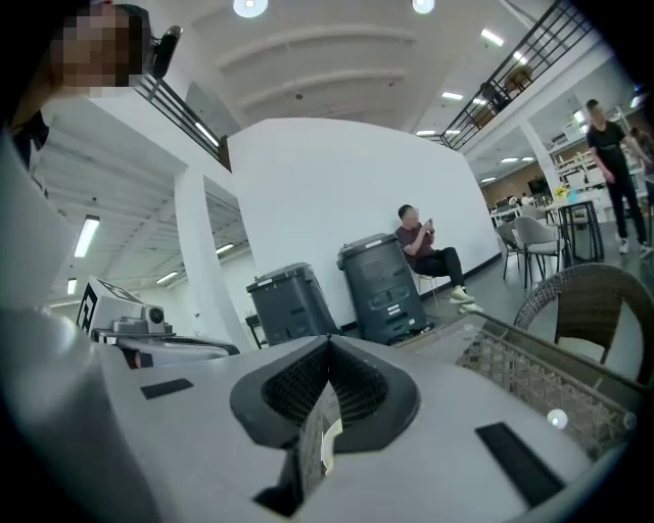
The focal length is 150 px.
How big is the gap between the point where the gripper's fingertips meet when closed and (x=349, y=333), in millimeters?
1951

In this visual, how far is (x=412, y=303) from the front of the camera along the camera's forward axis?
1196mm

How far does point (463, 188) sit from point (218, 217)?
14.547 ft

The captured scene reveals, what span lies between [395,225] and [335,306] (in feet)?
4.42

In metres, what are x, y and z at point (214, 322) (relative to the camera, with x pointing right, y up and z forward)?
(-0.927, -0.501, 1.017)

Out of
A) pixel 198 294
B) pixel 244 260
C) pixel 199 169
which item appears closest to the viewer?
pixel 198 294

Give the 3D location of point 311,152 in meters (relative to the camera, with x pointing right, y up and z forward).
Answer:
(-0.260, 1.544, 1.936)

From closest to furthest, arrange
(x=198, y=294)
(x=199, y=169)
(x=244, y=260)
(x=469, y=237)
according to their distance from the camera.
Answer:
(x=198, y=294)
(x=199, y=169)
(x=469, y=237)
(x=244, y=260)

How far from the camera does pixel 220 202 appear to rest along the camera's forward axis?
6.607 feet

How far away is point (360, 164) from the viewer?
6.363ft

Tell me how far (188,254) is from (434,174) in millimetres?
3241

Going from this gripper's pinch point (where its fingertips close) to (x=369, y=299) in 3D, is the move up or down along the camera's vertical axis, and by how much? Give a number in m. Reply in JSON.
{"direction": "down", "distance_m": 0.269}

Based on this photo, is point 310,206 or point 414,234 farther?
point 310,206

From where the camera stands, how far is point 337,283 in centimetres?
194.1

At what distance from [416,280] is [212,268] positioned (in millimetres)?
2309

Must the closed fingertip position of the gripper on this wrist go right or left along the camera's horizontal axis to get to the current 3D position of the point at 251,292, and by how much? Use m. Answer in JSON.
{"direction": "left", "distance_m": 0.629}

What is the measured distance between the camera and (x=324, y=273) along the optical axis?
194.3 cm

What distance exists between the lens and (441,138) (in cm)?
352.5

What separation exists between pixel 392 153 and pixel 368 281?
79.64 inches

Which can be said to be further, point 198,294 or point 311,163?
point 311,163

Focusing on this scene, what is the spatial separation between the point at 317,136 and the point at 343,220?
1391mm

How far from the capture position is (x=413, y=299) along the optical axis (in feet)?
3.94

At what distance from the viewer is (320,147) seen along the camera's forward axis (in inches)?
76.23

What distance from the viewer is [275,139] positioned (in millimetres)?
1936

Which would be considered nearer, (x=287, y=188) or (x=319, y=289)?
(x=319, y=289)

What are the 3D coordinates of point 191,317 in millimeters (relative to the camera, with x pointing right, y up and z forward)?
(-4787, -1987, 4100)

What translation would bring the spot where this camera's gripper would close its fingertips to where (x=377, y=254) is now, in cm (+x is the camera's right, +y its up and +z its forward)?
(39.2, 9.5, 108.8)
